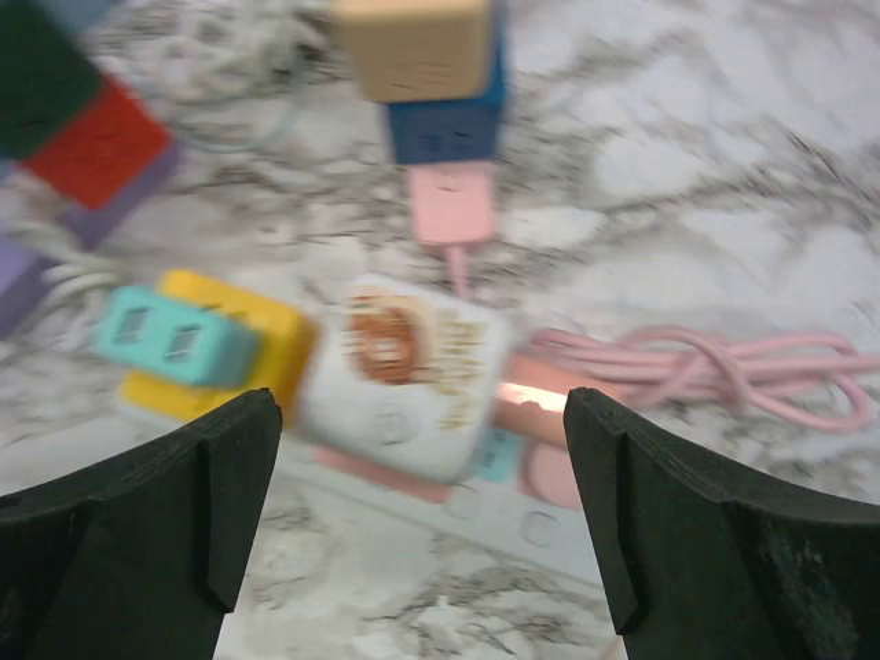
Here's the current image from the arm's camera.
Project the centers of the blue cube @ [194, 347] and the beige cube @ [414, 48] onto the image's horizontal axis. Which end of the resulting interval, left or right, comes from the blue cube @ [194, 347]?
Left.

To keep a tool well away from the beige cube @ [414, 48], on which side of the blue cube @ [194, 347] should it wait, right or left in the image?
Left.

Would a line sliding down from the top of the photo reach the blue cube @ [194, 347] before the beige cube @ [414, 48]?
No.

